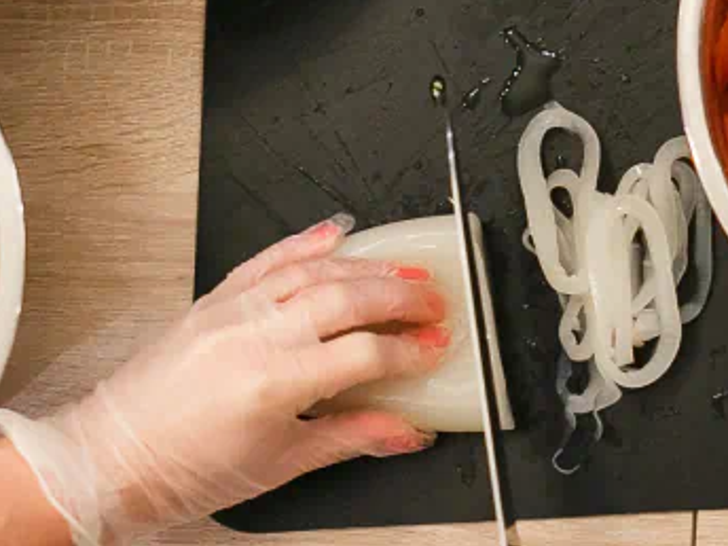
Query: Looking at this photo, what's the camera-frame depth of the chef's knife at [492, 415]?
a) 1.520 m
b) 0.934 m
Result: b
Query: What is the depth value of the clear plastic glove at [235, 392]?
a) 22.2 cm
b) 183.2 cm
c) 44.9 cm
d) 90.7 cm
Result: d
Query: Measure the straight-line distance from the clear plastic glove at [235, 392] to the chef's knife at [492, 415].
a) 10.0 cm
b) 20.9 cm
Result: a
